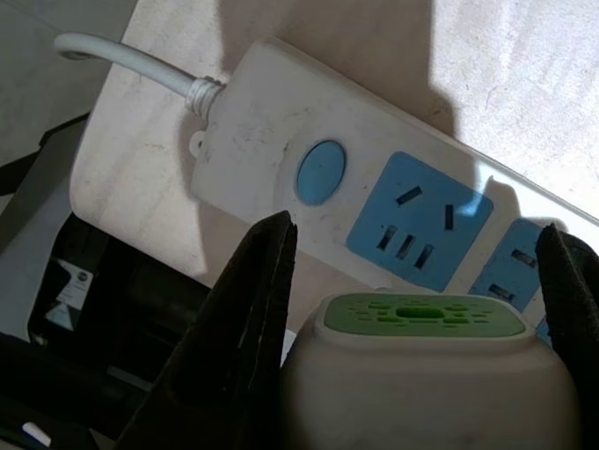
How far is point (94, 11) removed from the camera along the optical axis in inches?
38.18

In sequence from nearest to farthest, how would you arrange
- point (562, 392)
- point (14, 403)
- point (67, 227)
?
point (562, 392) < point (14, 403) < point (67, 227)

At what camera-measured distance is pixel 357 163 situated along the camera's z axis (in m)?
0.17

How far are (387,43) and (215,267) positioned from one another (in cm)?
10.2

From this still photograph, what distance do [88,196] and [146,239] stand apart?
0.03 metres

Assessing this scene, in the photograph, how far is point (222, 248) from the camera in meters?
0.22

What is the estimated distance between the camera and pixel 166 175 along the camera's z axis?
0.21 m

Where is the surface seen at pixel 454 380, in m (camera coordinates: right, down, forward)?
(0.021, 0.021, 0.075)

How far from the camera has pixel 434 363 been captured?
7.7 centimetres

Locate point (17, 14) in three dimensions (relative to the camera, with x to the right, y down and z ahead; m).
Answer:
(-0.445, -0.334, 0.997)

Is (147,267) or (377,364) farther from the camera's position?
(147,267)

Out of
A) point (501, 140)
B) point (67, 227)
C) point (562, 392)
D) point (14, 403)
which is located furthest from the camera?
point (67, 227)

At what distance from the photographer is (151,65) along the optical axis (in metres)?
0.20

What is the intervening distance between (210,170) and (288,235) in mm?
81

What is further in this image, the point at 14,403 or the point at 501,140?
the point at 14,403

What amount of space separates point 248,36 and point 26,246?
2.344ft

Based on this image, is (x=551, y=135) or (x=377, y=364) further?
(x=551, y=135)

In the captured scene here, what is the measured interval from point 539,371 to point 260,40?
130mm

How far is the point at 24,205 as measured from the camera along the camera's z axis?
810mm

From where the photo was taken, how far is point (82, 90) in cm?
101.0

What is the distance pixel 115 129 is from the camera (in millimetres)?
214

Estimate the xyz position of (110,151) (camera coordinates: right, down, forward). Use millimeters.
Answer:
(-66, -26, 216)
